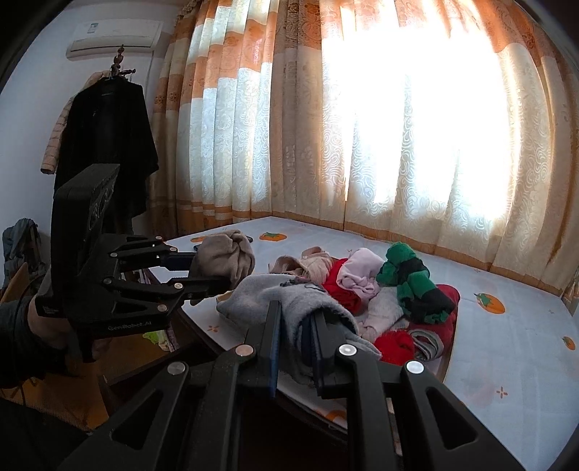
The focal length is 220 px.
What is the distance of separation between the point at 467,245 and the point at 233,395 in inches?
26.08

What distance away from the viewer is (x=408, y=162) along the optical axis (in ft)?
1.693

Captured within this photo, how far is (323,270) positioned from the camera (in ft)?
1.165

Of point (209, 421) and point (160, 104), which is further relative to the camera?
point (160, 104)

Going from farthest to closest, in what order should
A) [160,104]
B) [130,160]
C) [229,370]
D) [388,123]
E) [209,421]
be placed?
[160,104] → [130,160] → [388,123] → [229,370] → [209,421]

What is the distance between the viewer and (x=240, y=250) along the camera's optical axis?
0.223 metres

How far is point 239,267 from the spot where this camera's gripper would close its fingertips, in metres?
0.103

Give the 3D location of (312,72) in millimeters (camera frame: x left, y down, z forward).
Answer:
(-74, -617, 600)

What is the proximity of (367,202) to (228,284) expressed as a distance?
553mm

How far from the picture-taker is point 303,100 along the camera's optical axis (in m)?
0.651

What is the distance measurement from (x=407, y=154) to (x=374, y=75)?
262mm

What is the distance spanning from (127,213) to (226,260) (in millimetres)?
1254

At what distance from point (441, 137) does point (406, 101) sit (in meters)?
0.135

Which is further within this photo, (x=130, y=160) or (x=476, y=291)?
(x=130, y=160)

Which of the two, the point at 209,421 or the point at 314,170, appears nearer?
the point at 209,421

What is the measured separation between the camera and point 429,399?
50 mm

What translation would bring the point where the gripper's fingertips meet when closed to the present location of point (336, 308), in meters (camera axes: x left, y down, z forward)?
(-0.021, -0.008, -0.026)

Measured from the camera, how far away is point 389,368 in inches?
2.65

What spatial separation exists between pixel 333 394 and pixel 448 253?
63.2 cm

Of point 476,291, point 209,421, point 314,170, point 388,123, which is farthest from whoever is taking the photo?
point 314,170

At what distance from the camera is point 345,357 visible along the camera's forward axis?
0.069 metres

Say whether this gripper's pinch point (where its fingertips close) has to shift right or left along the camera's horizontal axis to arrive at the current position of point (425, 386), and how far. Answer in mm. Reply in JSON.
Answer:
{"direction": "right", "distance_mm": 42}

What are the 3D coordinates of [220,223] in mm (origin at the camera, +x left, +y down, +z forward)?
(350, -125, 1062)

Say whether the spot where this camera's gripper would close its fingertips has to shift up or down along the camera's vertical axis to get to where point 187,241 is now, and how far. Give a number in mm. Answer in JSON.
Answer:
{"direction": "up", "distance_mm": 58}

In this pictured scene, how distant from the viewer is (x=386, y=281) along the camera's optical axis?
0.286 m

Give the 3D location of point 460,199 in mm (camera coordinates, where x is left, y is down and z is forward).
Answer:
(-455, -131, 461)

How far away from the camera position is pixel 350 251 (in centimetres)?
54.8
